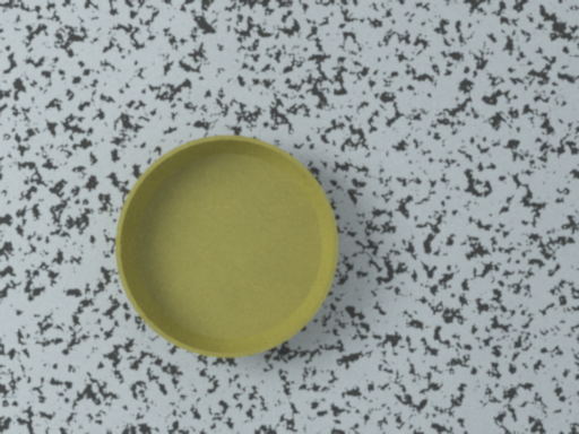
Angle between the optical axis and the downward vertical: 2 deg
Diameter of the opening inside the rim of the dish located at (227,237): 4.5 inches
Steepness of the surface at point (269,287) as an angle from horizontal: 0 deg
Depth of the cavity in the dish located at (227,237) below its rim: 0.7 inches
